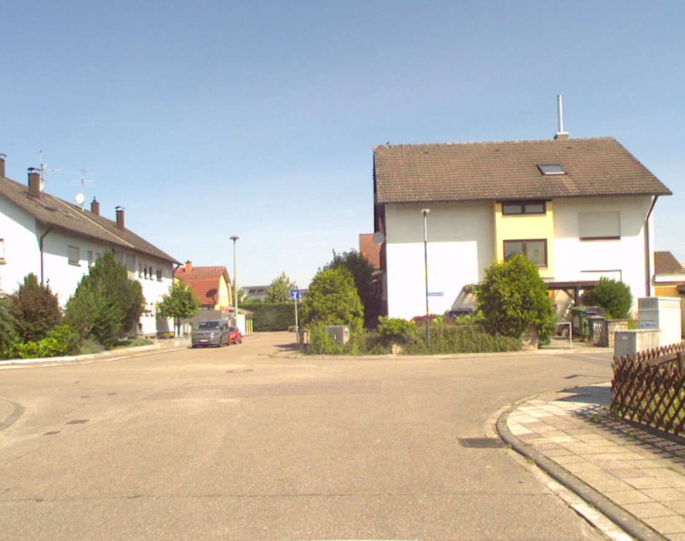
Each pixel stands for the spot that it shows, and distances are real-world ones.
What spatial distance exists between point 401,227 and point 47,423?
2185cm

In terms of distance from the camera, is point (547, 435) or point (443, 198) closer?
point (547, 435)

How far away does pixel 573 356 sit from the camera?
18.6 m

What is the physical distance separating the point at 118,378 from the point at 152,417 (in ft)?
24.8

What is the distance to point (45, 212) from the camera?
3159 centimetres

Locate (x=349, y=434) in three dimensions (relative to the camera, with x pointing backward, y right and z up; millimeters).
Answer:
(-7566, 92, -2107)

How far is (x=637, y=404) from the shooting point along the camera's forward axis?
24.1 feet

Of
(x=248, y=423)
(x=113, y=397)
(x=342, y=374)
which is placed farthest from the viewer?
(x=342, y=374)

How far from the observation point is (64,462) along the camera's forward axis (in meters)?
6.47

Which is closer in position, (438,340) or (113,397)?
(113,397)

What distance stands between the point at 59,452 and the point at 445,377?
8710 mm

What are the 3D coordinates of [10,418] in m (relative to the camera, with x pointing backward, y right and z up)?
(-9.59, -5.45, -2.41)

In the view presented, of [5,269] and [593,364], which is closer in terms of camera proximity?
[593,364]

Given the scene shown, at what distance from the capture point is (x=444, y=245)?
29090 mm

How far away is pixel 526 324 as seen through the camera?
71.0 feet

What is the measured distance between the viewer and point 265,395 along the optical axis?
11.5 meters

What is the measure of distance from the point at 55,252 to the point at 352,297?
15.5 meters

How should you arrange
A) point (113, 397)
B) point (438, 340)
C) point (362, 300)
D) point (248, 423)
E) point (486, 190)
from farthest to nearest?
point (362, 300)
point (486, 190)
point (438, 340)
point (113, 397)
point (248, 423)

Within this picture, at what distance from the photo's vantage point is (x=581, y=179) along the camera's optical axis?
2939cm

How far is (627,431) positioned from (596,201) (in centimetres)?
2424

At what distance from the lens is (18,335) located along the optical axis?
2536cm

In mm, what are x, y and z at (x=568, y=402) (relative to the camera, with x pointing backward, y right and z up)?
(-9189, 3518, -2039)

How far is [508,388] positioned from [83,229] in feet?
96.2
